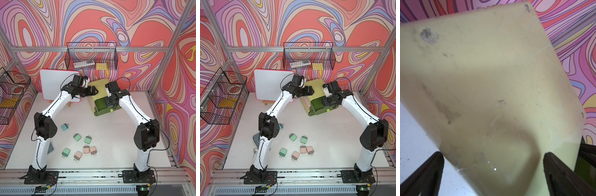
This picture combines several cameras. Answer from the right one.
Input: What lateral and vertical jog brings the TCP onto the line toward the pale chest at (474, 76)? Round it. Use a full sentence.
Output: Lining up the fingers on the pale chest at (474, 76) means moving them 2 cm left and 6 cm up.
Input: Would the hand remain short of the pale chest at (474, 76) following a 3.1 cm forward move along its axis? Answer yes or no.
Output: no
